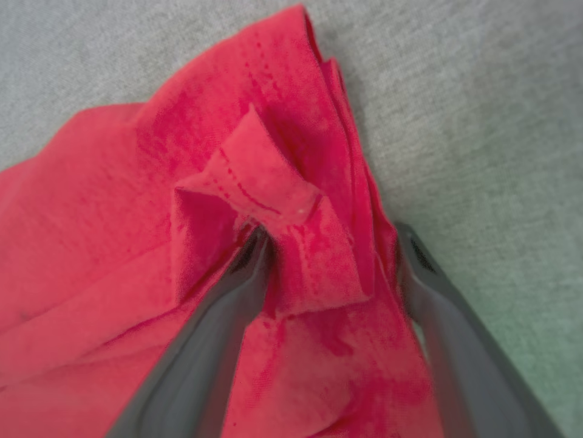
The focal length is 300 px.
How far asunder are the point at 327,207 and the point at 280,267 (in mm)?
26

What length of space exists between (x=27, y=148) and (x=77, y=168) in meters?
0.045

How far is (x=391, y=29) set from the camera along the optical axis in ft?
0.242

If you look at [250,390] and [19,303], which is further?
[19,303]

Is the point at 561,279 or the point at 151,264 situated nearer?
the point at 561,279

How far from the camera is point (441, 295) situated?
0.226 feet

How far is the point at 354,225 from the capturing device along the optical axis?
84 mm

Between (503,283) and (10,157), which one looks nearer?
(503,283)

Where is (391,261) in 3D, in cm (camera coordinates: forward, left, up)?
(8.7, -3.0, -1.3)

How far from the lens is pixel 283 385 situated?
0.346ft

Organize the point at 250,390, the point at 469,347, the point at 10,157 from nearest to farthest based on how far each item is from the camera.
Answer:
the point at 469,347, the point at 250,390, the point at 10,157

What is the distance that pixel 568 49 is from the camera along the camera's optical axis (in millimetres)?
59

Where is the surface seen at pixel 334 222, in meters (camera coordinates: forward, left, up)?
(0.084, -0.012, -0.001)

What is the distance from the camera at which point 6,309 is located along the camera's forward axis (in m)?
0.155

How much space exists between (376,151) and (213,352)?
6.5 centimetres

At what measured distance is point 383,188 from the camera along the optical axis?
0.081 m

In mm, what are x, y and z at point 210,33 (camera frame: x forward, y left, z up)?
(95, 25, 58)

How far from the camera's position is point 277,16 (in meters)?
0.075

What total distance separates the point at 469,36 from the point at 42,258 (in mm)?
172

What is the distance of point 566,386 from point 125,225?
0.498 feet

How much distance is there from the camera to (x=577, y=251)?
0.065 m

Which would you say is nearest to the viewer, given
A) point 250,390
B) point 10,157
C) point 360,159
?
point 360,159

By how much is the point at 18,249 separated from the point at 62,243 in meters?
0.026
